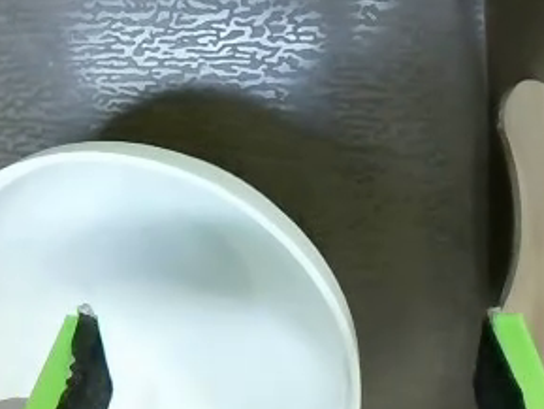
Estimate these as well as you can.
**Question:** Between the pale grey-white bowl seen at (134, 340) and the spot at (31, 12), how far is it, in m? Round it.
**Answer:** Looks like 0.10 meters.

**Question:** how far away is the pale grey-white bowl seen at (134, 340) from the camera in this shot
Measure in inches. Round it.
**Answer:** 7 inches or so.

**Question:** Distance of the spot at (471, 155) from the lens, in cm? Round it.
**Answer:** The spot at (471, 155) sits about 19 centimeters away.

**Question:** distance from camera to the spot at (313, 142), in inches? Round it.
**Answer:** Depth: 7 inches.

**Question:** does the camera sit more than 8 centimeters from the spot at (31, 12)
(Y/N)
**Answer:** Y

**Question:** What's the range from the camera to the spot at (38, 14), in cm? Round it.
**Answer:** That's 19 centimeters.

